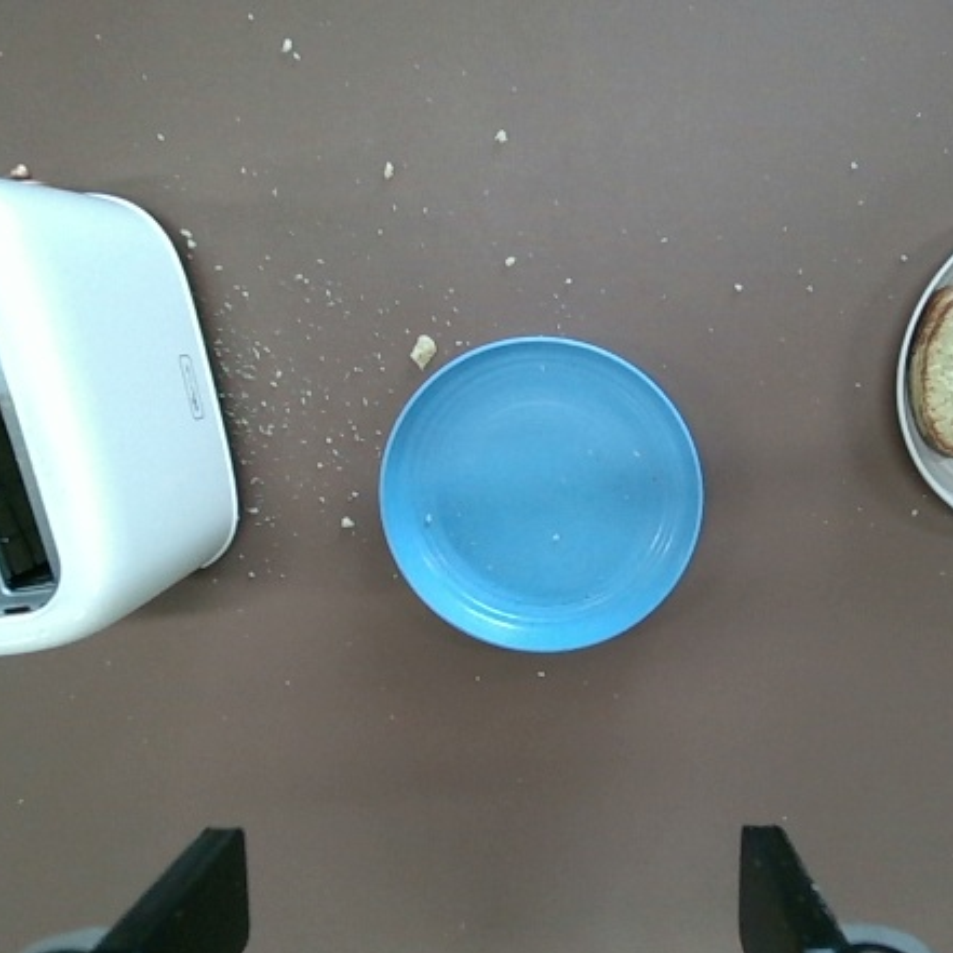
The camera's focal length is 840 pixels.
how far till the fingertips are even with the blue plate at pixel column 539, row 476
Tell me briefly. Something like 0.371 m.
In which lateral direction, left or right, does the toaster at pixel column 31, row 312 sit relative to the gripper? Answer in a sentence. The answer is left.
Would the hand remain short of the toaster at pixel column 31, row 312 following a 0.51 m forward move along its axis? no
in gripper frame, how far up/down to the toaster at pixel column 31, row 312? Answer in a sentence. In the tool frame, the vertical correction needed to align with the toaster at pixel column 31, row 312 is 0.138 m up.
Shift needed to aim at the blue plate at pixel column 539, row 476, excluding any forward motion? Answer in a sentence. Move 0.003 m right and 0.062 m up to align with the blue plate at pixel column 539, row 476.
